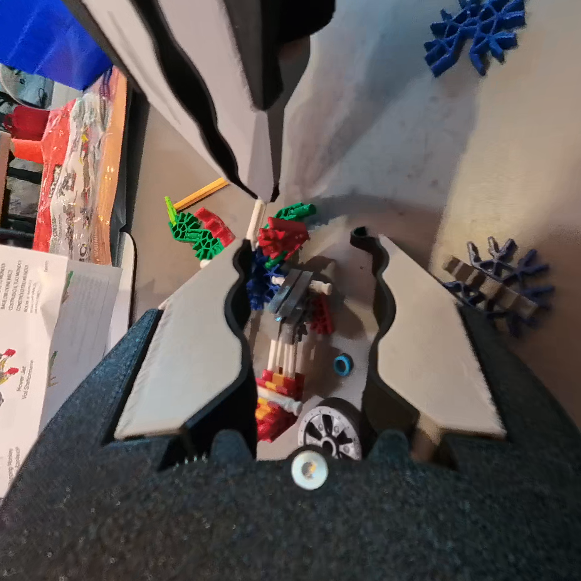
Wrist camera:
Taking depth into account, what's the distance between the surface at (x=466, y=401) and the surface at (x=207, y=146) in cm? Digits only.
13.4
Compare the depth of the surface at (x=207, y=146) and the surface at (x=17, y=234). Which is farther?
surface at (x=17, y=234)
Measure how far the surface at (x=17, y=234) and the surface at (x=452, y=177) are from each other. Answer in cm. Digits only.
160.6
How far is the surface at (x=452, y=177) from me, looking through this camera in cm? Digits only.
12.6
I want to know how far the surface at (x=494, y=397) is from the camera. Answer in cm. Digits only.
6.5
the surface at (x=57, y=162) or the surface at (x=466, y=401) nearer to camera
surface at (x=466, y=401)
